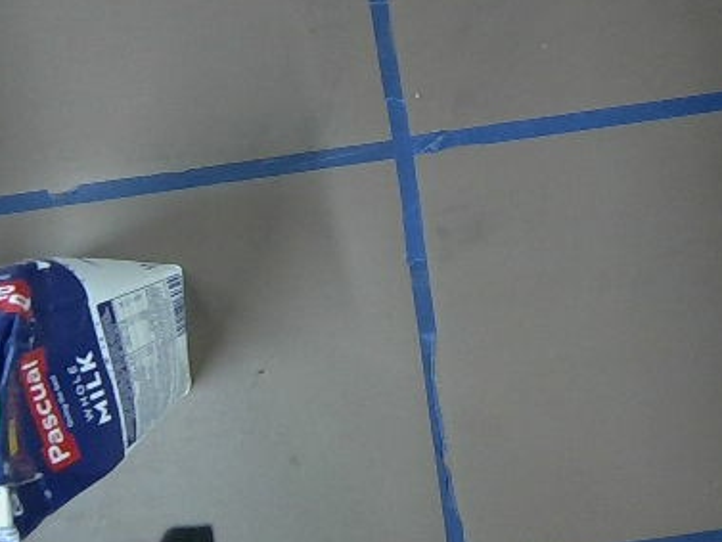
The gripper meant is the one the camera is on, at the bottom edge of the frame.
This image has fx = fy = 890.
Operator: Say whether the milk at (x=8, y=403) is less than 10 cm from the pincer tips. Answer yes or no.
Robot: no
